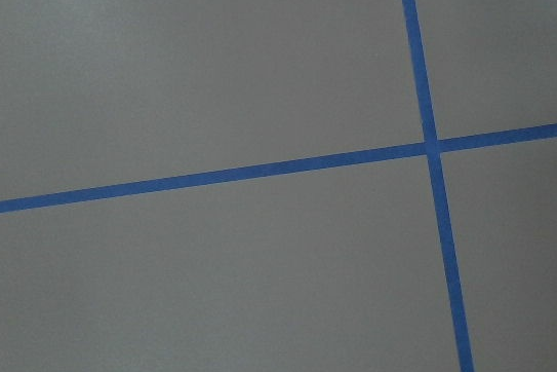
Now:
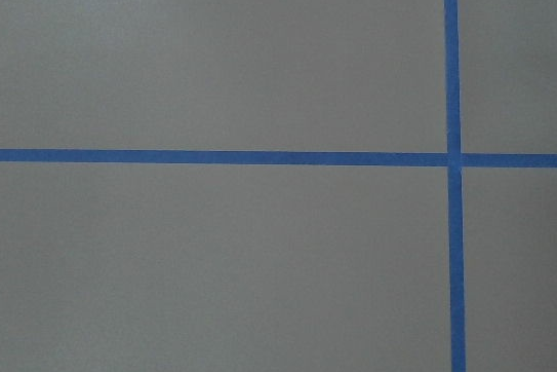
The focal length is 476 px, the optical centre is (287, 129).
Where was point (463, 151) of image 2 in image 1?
[439, 138]
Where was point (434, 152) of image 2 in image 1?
[412, 143]
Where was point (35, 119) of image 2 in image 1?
[40, 167]
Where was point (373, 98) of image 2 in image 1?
[348, 100]
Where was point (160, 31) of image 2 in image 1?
[140, 67]
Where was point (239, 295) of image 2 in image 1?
[252, 301]
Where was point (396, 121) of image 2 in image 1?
[372, 119]
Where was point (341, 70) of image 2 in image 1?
[313, 78]
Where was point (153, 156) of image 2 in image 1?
[153, 185]
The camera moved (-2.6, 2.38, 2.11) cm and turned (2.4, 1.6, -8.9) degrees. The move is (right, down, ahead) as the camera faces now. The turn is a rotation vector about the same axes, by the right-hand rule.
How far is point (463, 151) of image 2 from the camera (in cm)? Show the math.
Same point in image 1: (439, 138)
Lens distortion: small
Without the rotation = (439, 138) rotated by (-2.4, -1.6, 8.9) degrees = (420, 180)
Shift in x = 420 − 463 = -43 px
Pixels from centre = 420 − 287 = 133 px
Depth = (focal length × move right − pixels from centre × move ahead) / shift = (476 × (-2.6) − 133 × 2.11) / (-43) = (-1237.6 − 280.63) / (-43) = -1518.23 / (-43) = 35.3 cm
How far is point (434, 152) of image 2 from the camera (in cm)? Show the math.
Same point in image 1: (412, 143)
Lens distortion: small
Without the rotation = (412, 143) rotated by (-2.4, -1.6, 8.9) degrees = (393, 181)
Shift in x = 393 − 434 = -41 px
Pixels from centre = 393 − 287 = 106 px
Depth = (focal length × move right − pixels from centre × move ahead) / shift = (476 × (-2.6) − 106 × 2.11) / (-41) = (-1237.6 − 223.66) / (-41) = -1461.26 / (-41) = 35.6 cm
